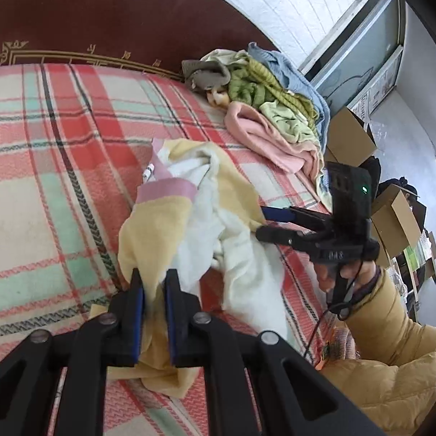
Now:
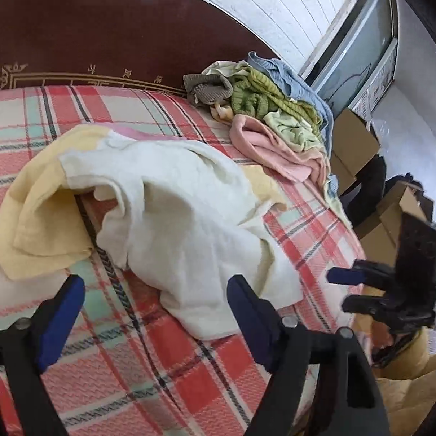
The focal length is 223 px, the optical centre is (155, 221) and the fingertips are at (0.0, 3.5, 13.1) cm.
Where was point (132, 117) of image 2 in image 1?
[128, 96]
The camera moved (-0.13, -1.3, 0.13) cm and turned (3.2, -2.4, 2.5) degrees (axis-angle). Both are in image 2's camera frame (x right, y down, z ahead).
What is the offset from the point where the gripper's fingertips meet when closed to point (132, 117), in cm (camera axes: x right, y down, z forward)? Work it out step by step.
Same point in image 1: (128, 96)
Lens distortion: too large to triangulate
Depth by eye ~ 29.9 cm
Right of the camera ~ -3.4 cm
Down from the camera ~ -15.2 cm
Offset = (right, down, depth) - fingertips = (-3.4, -15.2, 29.9) - (0.0, 3.5, 13.1) = (-3.4, -18.7, 16.8) cm
Between the fingers? no
